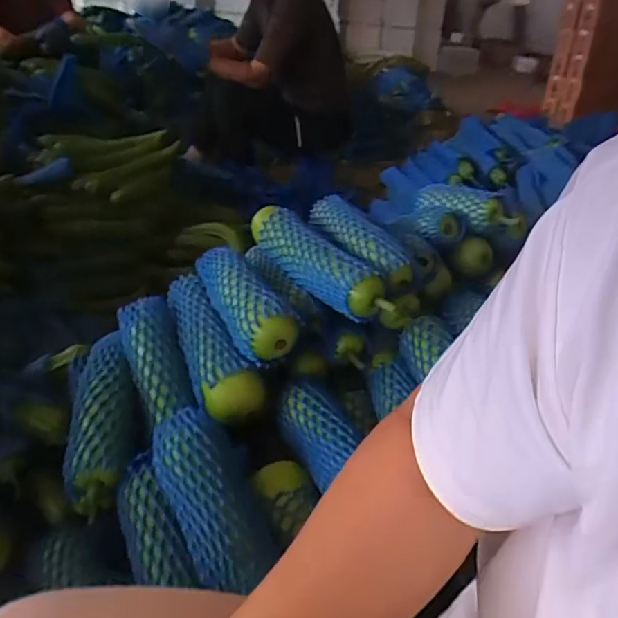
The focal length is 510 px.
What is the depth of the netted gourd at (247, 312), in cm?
67.7
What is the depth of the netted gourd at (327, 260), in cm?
69.4
